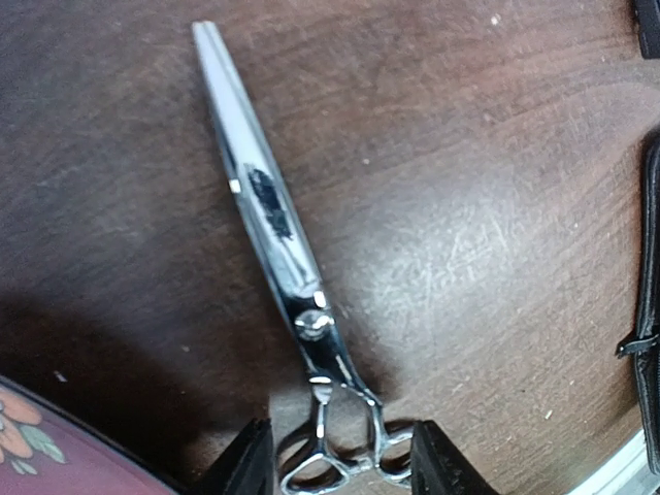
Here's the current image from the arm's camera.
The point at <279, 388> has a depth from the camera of 93 mm.
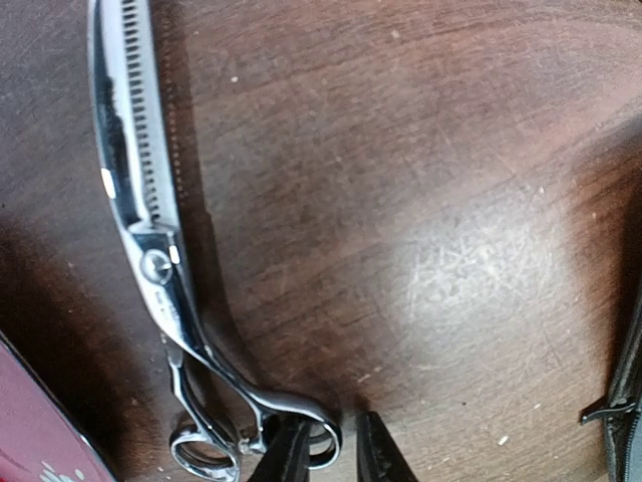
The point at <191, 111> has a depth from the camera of 66 mm.
